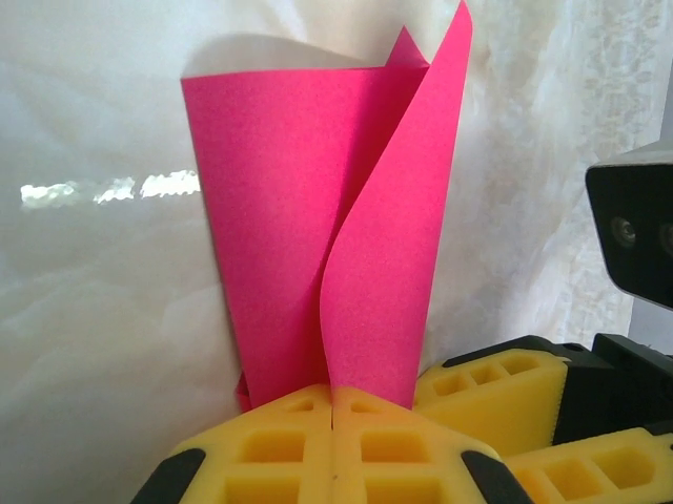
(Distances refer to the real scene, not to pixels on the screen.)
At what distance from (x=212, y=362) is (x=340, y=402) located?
0.086 ft

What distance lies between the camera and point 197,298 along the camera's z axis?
0.08 meters

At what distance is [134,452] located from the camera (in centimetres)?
7.3

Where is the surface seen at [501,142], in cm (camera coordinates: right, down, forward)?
(6.5, -4.3, 15.7)

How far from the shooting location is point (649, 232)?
0.353 feet

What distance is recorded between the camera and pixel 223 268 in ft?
0.26

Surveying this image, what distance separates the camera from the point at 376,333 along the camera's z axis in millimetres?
99

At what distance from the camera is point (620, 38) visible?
24.9 centimetres

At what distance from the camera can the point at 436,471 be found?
5.8cm

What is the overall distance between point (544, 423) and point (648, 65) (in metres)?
0.33

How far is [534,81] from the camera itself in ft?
0.56

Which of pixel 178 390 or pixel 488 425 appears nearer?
pixel 178 390

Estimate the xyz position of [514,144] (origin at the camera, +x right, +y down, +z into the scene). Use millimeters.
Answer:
(75, -45, 166)

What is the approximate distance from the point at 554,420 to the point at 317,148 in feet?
0.32

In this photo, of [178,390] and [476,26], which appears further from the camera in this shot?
[476,26]

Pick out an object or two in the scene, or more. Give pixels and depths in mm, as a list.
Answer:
- sheet (389, 242): 94 mm

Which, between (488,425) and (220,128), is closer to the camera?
(220,128)

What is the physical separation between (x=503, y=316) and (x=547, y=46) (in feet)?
0.39
